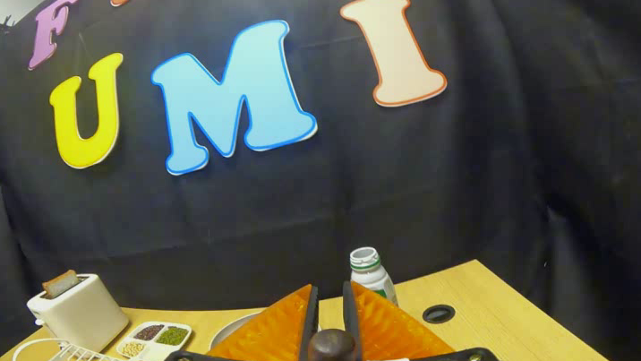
Is point (537, 62) further away from the camera than the light wooden table at (509, 338)? Write 1 for yes and 0 for no. Answer: 1
how far is point (416, 89) from the light wooden table at (509, 338) in real life Answer: Taking depth into account, the light wooden table at (509, 338) and point (416, 89) are 53.6 centimetres apart.
For the log: distance between point (376, 257) and point (231, 9)? Answer: Measured point to point, point (376, 257) and point (231, 9) are 65.8 centimetres apart.
Quick check: how far is point (83, 107) from point (406, 219)? Answer: The distance of point (83, 107) from point (406, 219) is about 86.4 centimetres.
Find the distance between point (537, 62) and point (414, 265). Answer: The distance from point (537, 62) to point (414, 265) is 57.3 centimetres.
Guess how far point (414, 265) is from the lens. Answer: Point (414, 265) sits 58.0 centimetres from the camera.
Of point (376, 257) and point (406, 219), which has the smaller depth? Answer: Of point (376, 257) and point (406, 219), the shallower in depth is point (376, 257).
